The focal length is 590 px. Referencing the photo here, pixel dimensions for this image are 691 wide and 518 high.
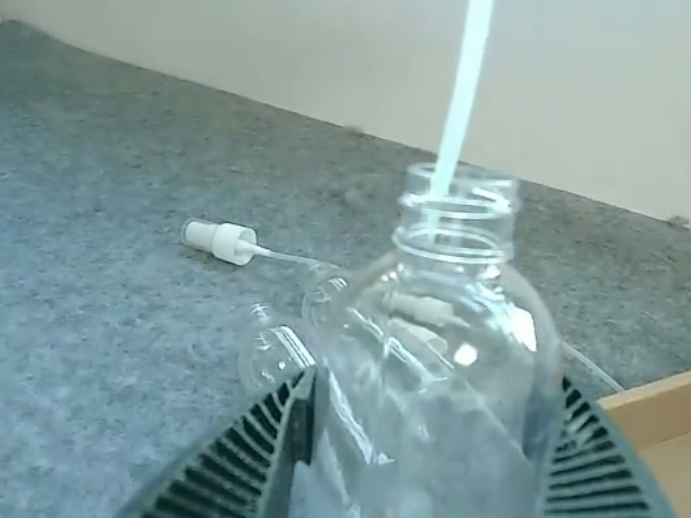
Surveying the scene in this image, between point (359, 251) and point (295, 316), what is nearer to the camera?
point (295, 316)

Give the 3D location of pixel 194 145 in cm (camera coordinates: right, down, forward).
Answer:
(-12.0, -9.0, 47.9)

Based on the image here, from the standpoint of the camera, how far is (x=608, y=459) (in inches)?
3.68

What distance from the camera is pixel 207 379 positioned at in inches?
11.22

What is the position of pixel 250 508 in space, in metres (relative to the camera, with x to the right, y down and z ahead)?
(-0.014, 0.038, 0.090)

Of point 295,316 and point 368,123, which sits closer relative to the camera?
point 295,316

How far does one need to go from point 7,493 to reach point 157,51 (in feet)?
1.547

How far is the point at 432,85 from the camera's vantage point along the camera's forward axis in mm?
470

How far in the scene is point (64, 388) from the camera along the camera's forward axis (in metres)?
0.277

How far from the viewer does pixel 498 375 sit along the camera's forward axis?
0.348 ft

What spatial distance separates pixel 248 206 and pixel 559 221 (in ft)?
0.727

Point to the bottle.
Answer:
(437,294)

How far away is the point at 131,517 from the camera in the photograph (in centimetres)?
8.1

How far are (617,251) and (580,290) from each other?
2.33 inches

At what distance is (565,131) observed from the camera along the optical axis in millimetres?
434

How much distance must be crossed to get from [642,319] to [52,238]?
0.356 meters

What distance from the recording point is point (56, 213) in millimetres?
392
